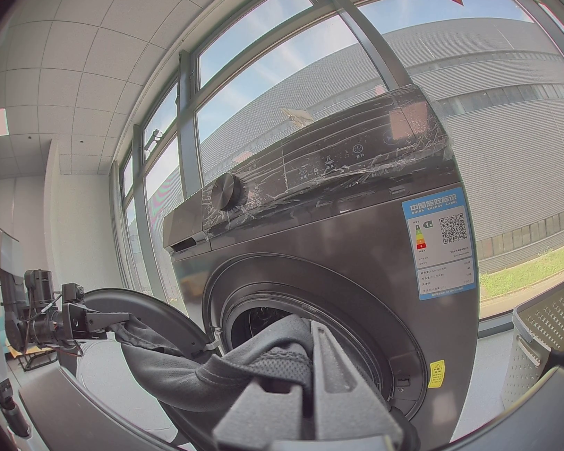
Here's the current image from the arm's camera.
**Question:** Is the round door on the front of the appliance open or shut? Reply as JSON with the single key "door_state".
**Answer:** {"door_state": "open"}

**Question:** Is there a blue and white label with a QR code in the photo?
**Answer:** Yes, there is a blue and white label with a QR code.

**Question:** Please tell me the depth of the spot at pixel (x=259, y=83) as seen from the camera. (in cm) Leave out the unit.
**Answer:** 108.6

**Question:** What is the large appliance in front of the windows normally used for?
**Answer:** Washing clothes

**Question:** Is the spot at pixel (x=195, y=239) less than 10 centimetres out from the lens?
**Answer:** no

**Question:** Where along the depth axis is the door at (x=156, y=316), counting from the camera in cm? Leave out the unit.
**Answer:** 31.9

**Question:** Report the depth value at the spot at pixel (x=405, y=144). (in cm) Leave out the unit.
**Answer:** 14.2

